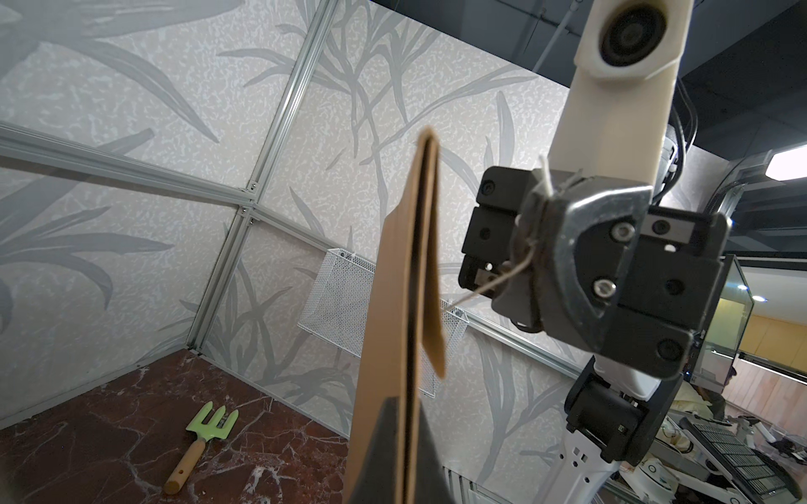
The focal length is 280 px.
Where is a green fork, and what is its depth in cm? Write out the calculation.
Position in the image: (208, 431)
Endpoints: (167, 480), (225, 408)
Size in the image = √((225 - 167)² + (480 - 408)²) = 92 px
Real size ≈ 15.8 cm
Distance = focal length · real size / size in the image = 280 · 15.8 / 92 = 48.1 cm
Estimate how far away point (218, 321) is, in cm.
77.9
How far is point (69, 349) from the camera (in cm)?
48.4
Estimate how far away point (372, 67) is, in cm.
72.9
